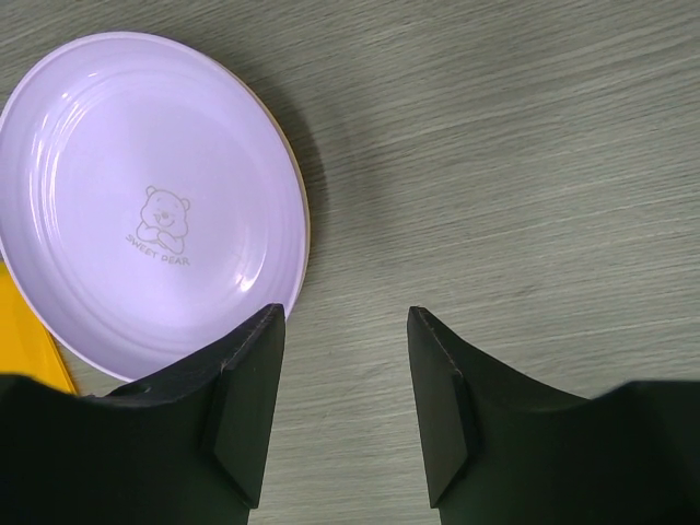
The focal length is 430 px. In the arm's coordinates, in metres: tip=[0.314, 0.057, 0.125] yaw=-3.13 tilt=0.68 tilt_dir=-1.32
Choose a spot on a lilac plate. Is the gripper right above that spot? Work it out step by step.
Lilac plate: at (142, 197)
Going straight down, the gripper lands at: (381, 254)
Error right in the picture ~ -0.140 m
Error up in the picture ~ 0.032 m
Picture right, in the arm's axes = (cos(yaw), sin(yaw)) = (cos(-3.13), sin(-3.13)) = (-1.000, -0.012)
Picture up, in the arm's axes = (-sin(yaw), cos(yaw)) = (0.012, -1.000)
Move = error right * picture right + error up * picture up = -0.140 * (-1.000, -0.012) + 0.032 * (0.012, -1.000) = (0.140, -0.030) m
Target = tip + move = (0.314, 0.057) + (0.140, -0.030) = (0.454, 0.027) m
Length of the move = sqrt(0.140**2 + (-0.030)**2) = 0.143 m
Lined up (within 0.02 m)? 0.143 >= 0.02, so no
